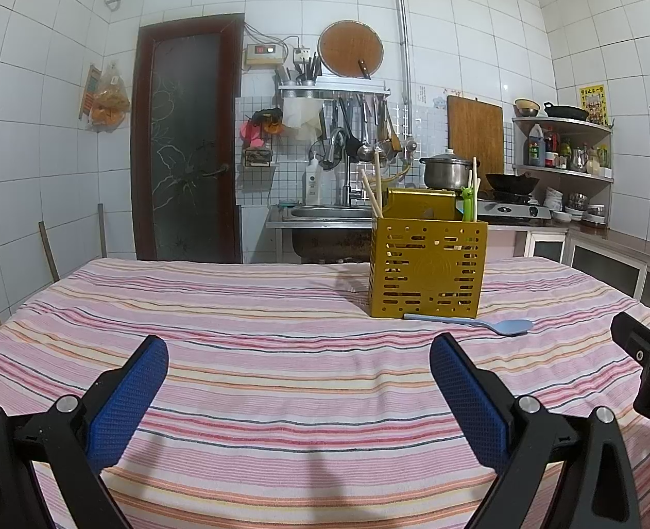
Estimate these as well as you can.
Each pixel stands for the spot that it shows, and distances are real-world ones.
| Distance (pixel column 526, row 67, pixel column 243, row 468) | 2.60 m. |
| pixel column 243, row 468 distance to camera | 0.17 m. |
| point-to-point distance pixel column 516, row 214–pixel column 317, row 260 | 0.99 m. |
| distance from camera to pixel column 472, row 253 | 0.38 m. |
